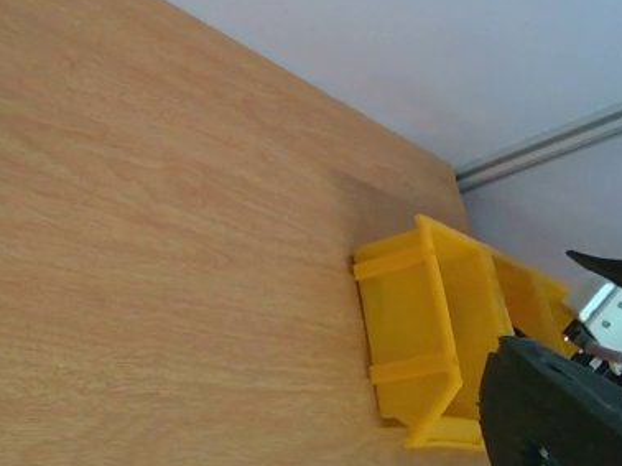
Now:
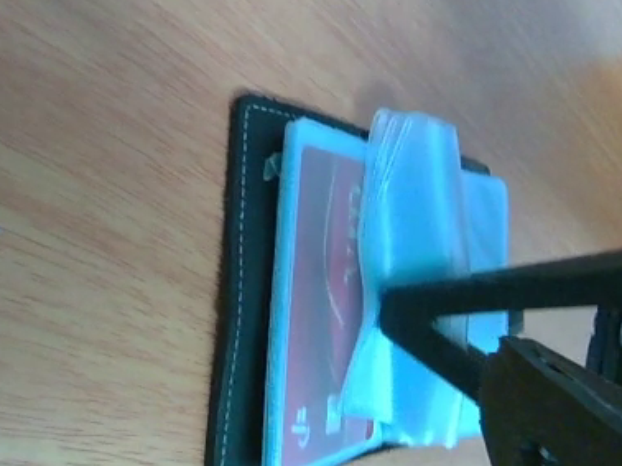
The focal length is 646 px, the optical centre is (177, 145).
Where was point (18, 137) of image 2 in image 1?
out of view
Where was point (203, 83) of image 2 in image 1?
out of view
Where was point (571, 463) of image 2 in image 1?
on the gripper
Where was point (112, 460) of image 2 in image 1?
out of view
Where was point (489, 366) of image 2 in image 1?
on the gripper
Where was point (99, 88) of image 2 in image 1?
out of view
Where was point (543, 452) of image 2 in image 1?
on the gripper
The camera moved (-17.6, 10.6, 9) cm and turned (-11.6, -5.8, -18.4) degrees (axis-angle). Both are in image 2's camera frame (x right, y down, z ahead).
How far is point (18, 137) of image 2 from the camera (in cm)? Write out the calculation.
In image 1: out of view, so can't triangulate
Depth ≈ 13.0 cm
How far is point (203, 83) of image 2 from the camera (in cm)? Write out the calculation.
In image 1: out of view, so can't triangulate
Depth ≈ 16.5 cm
